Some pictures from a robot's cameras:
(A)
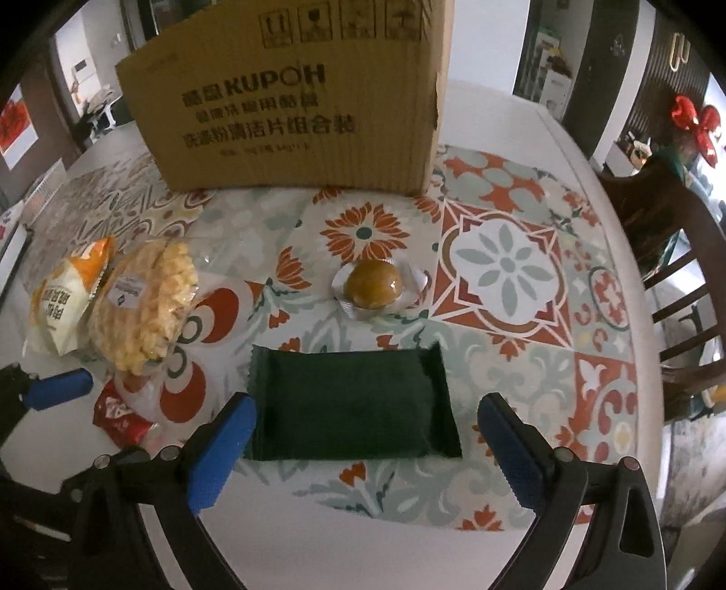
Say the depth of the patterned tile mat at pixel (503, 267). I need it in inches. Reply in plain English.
It's roughly 6.0 in from the lens.
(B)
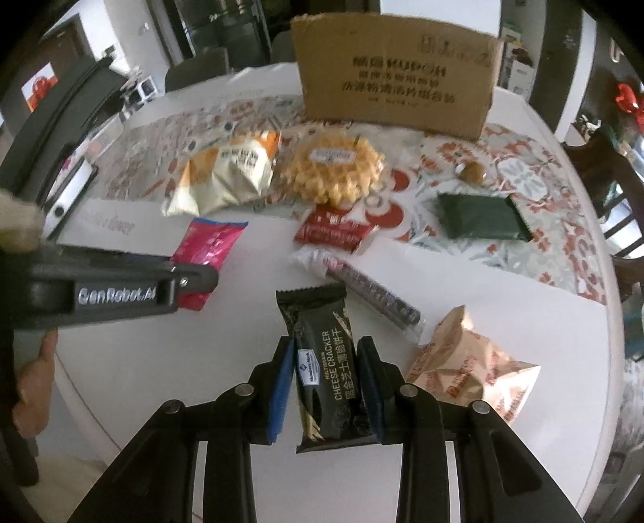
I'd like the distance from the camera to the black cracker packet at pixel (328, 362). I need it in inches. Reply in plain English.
About 4.1 in from the camera.
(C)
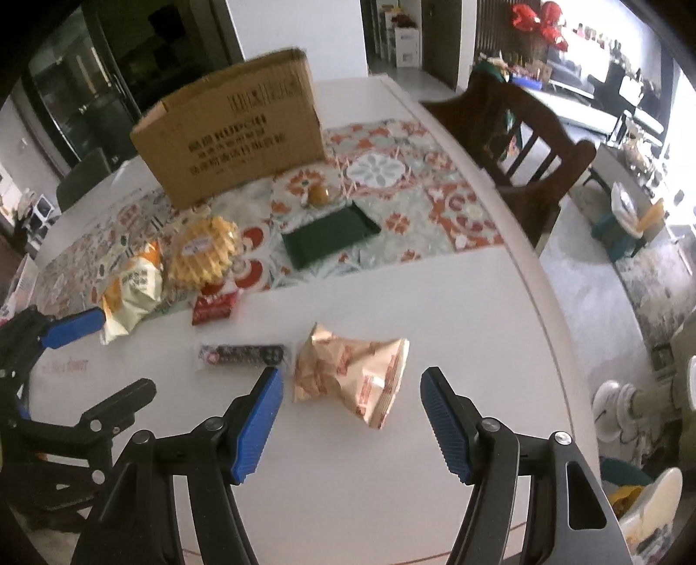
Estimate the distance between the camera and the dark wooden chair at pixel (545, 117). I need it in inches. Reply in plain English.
Roughly 11.5 in from the viewpoint.
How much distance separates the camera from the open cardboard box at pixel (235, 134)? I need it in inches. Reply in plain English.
It's 10.0 in away.
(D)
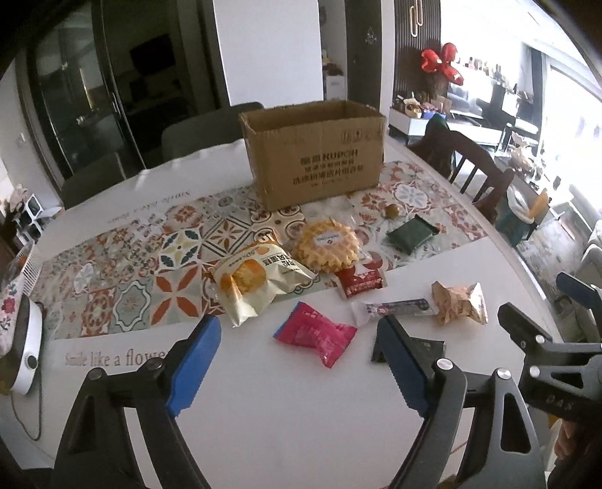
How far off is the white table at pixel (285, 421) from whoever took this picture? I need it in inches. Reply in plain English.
Approximately 7.8 in.
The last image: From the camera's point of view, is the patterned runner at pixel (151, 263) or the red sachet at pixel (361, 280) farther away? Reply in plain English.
Probably the patterned runner.
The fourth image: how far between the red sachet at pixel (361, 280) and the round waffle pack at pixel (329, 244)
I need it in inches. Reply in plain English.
Best guess: 2.6 in.
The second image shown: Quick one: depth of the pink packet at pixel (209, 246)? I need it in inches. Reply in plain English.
It's about 6.2 in away.
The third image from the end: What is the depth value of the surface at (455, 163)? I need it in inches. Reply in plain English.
I'd estimate 8.9 in.
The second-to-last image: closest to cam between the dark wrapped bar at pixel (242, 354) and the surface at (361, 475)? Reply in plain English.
The closer one is the surface at (361, 475).
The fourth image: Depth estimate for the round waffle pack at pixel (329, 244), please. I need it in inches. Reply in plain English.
It's roughly 12.3 in from the lens.
